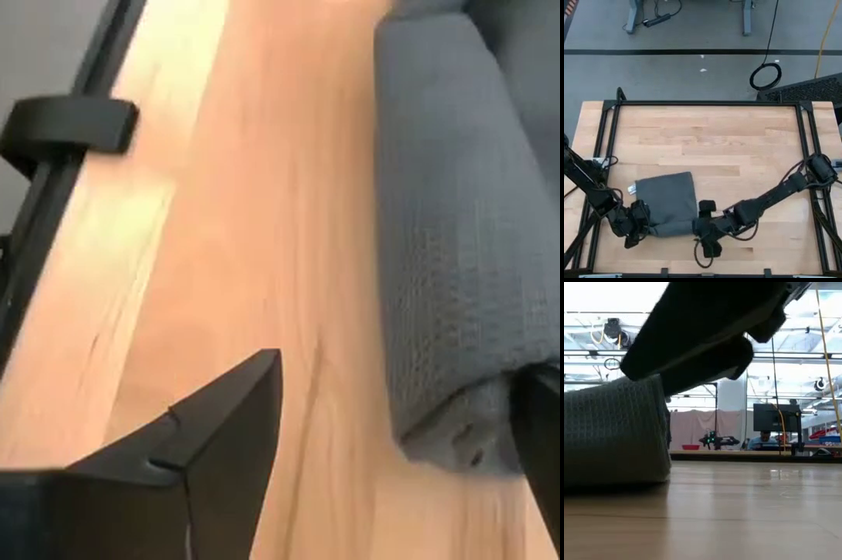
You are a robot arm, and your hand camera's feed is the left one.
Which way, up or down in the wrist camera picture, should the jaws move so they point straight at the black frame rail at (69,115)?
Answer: up
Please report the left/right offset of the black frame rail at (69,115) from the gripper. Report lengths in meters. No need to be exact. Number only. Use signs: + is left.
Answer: 0.13
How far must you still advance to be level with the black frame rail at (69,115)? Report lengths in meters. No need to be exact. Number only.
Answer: 0.13
